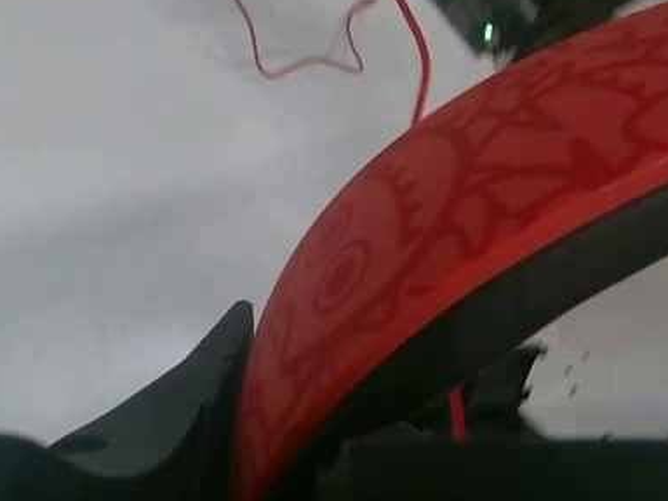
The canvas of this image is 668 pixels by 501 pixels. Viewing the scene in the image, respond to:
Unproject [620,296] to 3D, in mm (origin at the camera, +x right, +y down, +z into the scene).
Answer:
(349, 56, 855)

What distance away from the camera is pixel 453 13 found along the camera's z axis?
1.167 feet

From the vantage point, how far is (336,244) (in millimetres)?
83

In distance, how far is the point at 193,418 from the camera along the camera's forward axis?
0.076 m

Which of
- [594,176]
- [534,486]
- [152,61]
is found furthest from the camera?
[152,61]

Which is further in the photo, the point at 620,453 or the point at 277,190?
the point at 277,190

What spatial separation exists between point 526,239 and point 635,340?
0.877 meters

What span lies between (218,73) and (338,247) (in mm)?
491

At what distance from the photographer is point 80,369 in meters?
0.451

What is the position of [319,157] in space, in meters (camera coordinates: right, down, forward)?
(-0.014, -0.085, 0.622)

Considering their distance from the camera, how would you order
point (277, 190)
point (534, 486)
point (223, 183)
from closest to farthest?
point (534, 486)
point (223, 183)
point (277, 190)

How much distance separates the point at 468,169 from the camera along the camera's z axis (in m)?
0.071

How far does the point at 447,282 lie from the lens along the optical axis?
65 millimetres

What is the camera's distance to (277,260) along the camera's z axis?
22.91 inches

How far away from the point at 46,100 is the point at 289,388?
0.424 meters

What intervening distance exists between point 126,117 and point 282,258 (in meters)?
0.180

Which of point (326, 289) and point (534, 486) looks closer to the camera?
point (534, 486)

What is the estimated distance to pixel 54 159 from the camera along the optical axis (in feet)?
1.448

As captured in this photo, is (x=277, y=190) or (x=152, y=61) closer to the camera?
(x=152, y=61)

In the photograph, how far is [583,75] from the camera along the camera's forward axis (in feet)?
0.227

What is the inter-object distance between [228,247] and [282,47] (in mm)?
187

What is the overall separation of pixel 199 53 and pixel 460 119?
486mm

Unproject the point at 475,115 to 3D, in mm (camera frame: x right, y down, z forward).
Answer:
(16, -15, 78)
